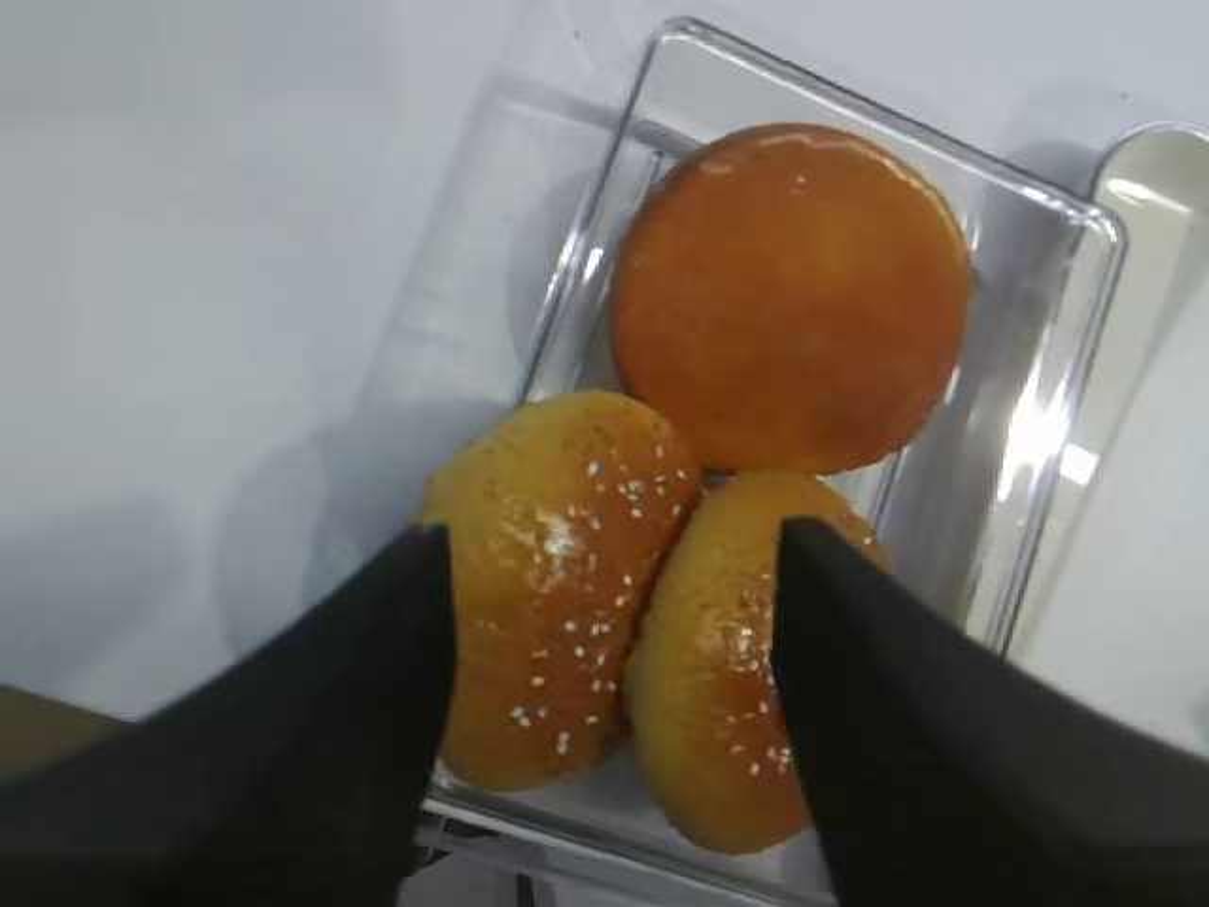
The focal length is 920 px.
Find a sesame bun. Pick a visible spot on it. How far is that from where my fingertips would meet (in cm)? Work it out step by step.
Where the fingertips would meet: pixel (614, 626), depth ≈ 12.1 cm
Sesame bun: pixel (711, 741), depth ≈ 19.6 cm
Forward = object depth - fingertip depth = 19.6 - 12.1 = 7.5 cm
Right of the fingertips ≈ 2.1 cm
Down from the fingertips ≈ 4.1 cm
Distance = √(forward² + right² + down²) = √(7.5² + 2.1² + 4.1²) = 8.8 cm
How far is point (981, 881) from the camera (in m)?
0.060
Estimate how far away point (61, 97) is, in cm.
24.6
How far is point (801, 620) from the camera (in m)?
0.108
